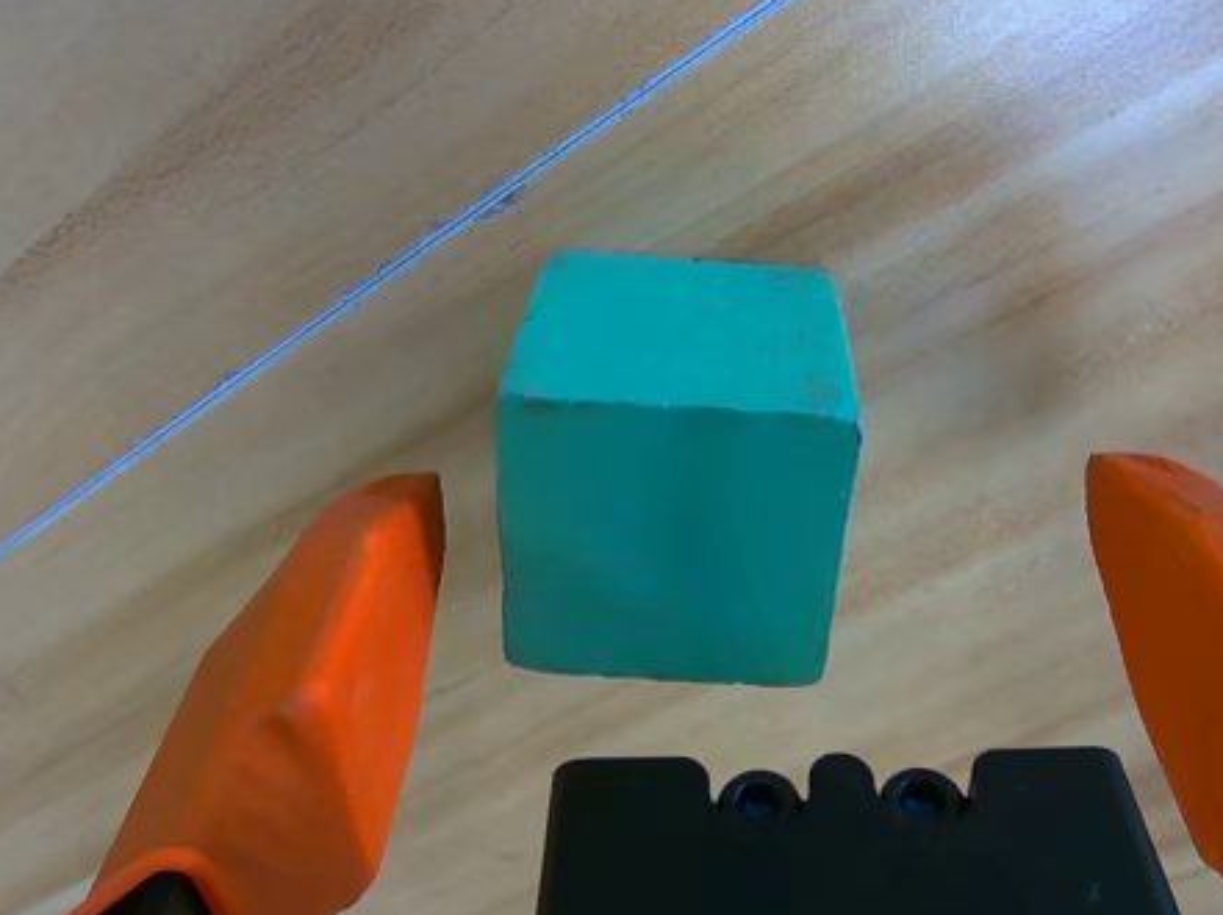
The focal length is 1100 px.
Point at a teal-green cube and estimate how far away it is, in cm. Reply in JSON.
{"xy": [680, 406], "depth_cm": 11.7}
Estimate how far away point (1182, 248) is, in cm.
14.8
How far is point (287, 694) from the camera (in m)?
0.096
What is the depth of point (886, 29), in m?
0.134
